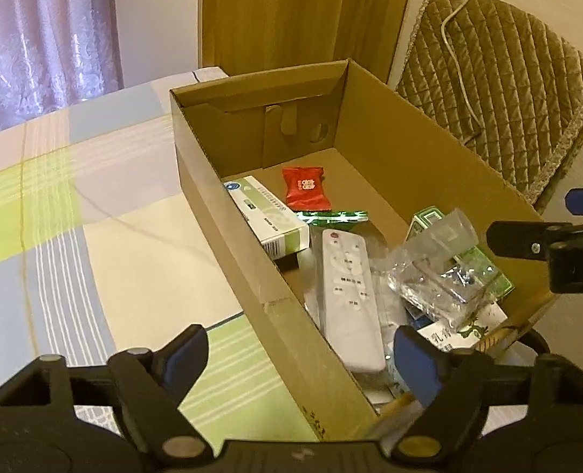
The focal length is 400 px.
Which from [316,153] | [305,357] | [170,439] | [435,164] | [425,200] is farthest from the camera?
[316,153]

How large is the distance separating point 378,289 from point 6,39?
1.408m

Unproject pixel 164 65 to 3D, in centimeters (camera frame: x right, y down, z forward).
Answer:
(-29.4, -39.0, 83.6)

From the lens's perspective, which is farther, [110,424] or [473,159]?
[473,159]

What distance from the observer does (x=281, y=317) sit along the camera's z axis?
243 mm

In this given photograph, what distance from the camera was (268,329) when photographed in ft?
0.939

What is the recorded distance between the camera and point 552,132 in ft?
1.867

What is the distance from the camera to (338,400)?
207 mm

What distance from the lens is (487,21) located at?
24.21 inches

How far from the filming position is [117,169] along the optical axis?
1.518ft

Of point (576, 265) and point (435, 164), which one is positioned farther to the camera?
point (435, 164)

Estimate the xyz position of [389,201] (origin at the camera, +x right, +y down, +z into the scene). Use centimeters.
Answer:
(11.2, -4.1, 45.6)

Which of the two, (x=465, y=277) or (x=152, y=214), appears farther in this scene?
(x=152, y=214)

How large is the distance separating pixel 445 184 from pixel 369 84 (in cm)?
14.1

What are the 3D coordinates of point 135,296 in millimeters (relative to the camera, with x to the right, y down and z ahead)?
(-143, 55, 350)

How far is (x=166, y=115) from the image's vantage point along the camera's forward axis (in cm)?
54.7

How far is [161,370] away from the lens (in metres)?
0.100

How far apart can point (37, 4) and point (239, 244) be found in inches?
51.27

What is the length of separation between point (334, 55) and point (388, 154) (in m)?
0.484

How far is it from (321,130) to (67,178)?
0.325 m

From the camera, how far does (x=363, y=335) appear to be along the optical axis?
0.835 ft

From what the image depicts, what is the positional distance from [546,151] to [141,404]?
28.52 inches

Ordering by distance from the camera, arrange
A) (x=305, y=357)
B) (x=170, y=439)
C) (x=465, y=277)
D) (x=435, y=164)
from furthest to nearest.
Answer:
(x=435, y=164) → (x=465, y=277) → (x=305, y=357) → (x=170, y=439)
